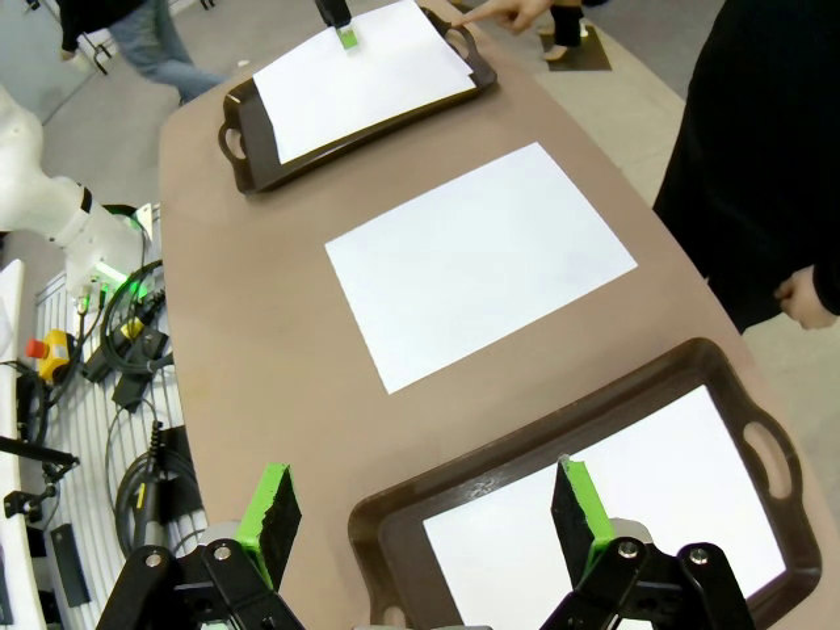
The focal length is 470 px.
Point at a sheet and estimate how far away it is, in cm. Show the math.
Location: (505, 243)
Edge pixels: (356, 319), (588, 203)
Size in pixels = sqrt((588 - 356)^2 + (319 - 203)^2) = 259 px
Physical size: about 29.5 cm
Depth = focal length * physical size / size in pixels = 470 * 29.5 / 259 = 53.5 cm
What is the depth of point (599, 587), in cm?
7.9
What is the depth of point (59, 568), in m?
0.60
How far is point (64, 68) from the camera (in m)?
2.78
